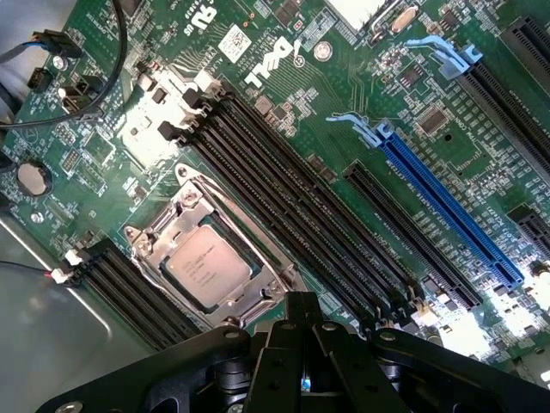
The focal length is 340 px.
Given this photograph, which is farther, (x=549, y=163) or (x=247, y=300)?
(x=247, y=300)

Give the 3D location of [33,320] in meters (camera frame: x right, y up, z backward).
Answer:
(-0.144, -0.066, -0.200)

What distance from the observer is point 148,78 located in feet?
0.564

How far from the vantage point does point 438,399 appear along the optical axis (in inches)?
3.45

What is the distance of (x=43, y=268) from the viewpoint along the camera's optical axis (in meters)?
0.223

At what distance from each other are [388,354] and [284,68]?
12.6 cm

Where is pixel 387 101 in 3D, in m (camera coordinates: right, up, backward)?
(0.050, 0.049, -0.151)

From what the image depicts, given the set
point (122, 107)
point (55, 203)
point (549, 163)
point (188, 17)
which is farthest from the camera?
point (55, 203)

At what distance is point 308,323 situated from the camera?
0.392 feet

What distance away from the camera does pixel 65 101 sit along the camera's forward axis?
175 mm

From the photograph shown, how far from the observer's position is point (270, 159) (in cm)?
16.7

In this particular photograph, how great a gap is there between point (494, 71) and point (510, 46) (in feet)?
0.033

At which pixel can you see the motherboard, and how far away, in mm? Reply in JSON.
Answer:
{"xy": [377, 103], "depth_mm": 152}

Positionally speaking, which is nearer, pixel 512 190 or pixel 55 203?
pixel 512 190

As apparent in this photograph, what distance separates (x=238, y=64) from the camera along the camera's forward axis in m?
0.161

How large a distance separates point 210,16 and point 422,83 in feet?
0.333

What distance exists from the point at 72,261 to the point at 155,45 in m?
0.134

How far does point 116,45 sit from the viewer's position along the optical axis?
0.173 meters
